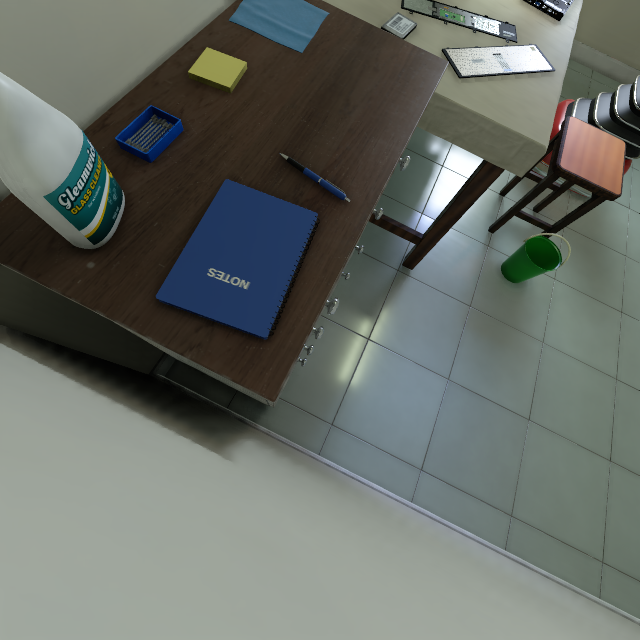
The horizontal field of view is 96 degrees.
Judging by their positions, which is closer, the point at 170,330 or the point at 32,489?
the point at 32,489

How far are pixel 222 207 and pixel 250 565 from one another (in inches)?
16.14

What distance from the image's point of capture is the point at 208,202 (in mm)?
431

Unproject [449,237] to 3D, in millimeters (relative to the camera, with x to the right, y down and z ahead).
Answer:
(701, -447, 1563)

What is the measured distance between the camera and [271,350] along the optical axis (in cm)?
37.4

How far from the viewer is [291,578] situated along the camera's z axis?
148 millimetres

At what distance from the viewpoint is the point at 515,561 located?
3.334ft

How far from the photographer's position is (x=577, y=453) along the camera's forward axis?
128.0cm

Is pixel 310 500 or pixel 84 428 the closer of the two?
pixel 84 428

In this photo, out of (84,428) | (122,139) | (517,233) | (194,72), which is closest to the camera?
(84,428)

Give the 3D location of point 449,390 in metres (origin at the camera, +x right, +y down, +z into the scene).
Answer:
(0.578, 0.314, 1.287)

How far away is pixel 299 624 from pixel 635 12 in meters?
3.696

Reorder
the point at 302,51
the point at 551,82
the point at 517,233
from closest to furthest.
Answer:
1. the point at 302,51
2. the point at 551,82
3. the point at 517,233

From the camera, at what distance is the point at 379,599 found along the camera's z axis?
0.176 m

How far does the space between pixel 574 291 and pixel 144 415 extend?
202.8 cm

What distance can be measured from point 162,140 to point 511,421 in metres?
1.558

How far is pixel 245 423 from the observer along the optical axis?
3.384 ft

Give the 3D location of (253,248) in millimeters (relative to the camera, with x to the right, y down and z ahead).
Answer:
(-93, -100, 404)

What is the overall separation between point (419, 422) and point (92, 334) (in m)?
1.172

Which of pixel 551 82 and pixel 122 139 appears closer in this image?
pixel 122 139

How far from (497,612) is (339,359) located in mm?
992

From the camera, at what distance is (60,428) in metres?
0.188

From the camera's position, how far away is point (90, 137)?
437mm
